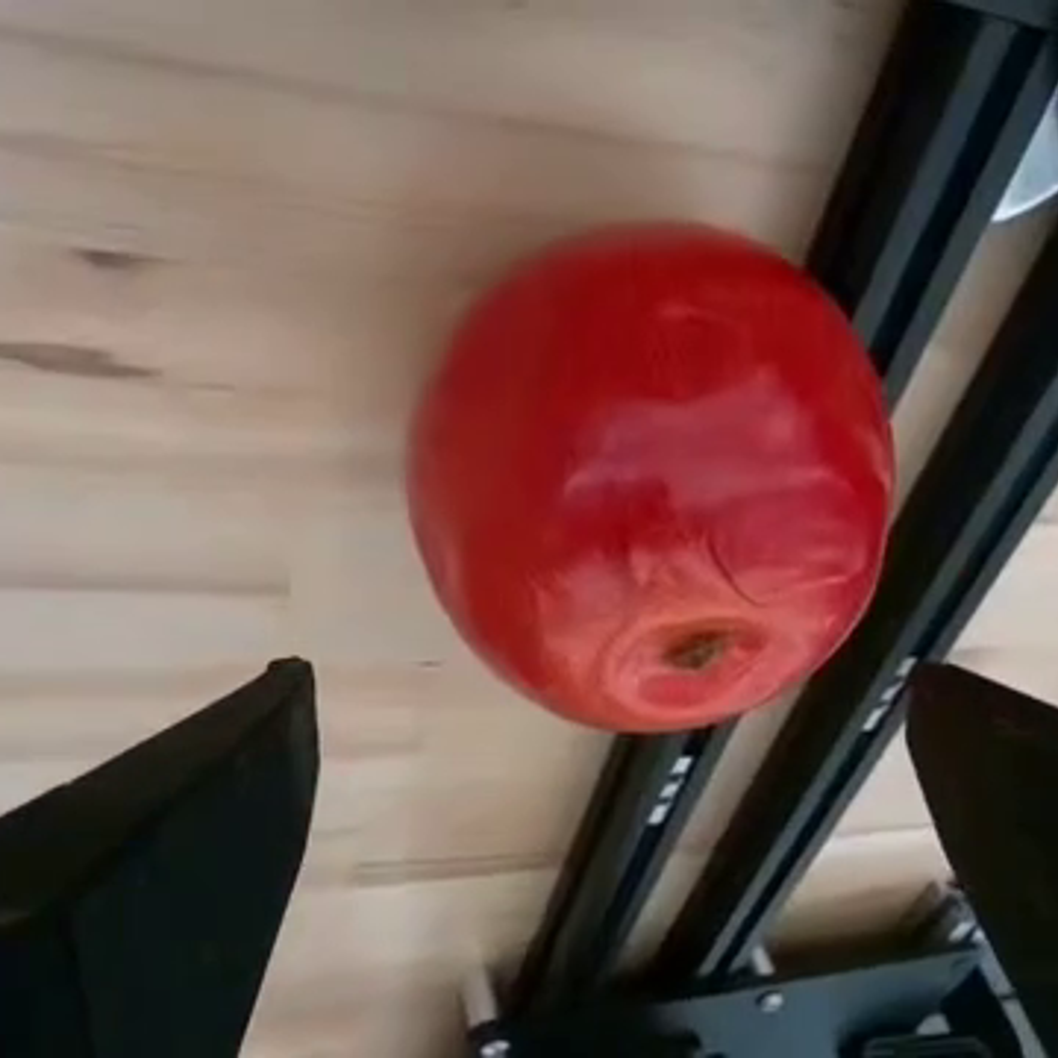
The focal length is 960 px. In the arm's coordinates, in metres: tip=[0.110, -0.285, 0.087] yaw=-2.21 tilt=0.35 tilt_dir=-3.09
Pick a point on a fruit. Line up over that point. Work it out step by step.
Fruit: pixel (653, 442)
Spot straight below the gripper: (573, 561)
Offset right in the image ≈ 0.011 m
Offset up in the image ≈ 0.015 m
Image right, in the arm's axes = (cos(yaw), sin(yaw)) = (cos(-2.21), sin(-2.21)) = (-0.597, -0.803)
Image up, in the arm's axes = (-sin(yaw), cos(yaw)) = (0.803, -0.597)
Move = offset right · image right + offset up · image up = 0.011 · (-0.597, -0.803) + 0.015 · (0.803, -0.597) = (0.005, -0.018) m
New position = tip + move = (0.110, -0.285) + (0.005, -0.018) = (0.115, -0.303) m
Distance to move = √(0.005² + (-0.018)²) = 0.019 m
Lined up before the move (within 0.02 m)? 0.019 < 0.02, so yes
